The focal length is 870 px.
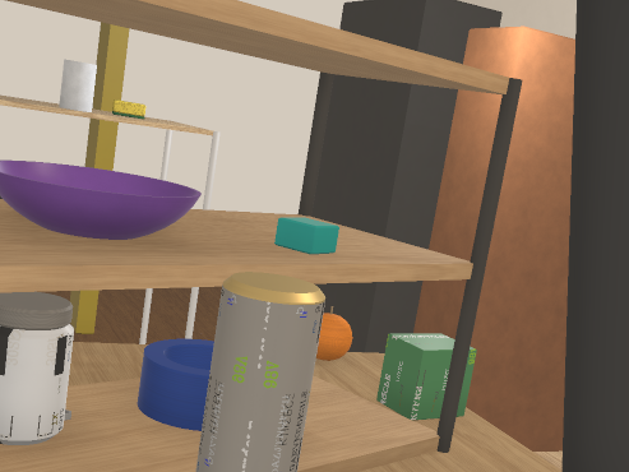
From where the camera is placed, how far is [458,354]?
78.2 centimetres

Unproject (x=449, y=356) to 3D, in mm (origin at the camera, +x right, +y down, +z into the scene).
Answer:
(139, 123, 880)

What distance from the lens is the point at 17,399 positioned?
0.627m

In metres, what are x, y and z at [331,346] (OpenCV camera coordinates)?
(0.020, 0.130, 1.017)

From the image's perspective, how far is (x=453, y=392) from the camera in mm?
786

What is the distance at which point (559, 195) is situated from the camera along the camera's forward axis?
7.816 ft

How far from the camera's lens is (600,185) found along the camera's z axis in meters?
0.381

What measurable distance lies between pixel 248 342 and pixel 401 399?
48.9cm

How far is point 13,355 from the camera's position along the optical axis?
2.041 ft

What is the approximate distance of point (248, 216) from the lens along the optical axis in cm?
84.8

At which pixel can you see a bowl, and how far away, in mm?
(87, 204), 555 mm

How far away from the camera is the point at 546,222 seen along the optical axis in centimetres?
238.3

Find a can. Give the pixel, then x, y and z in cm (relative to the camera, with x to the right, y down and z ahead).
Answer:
(255, 406), at (-2.9, 8.4, 42.7)
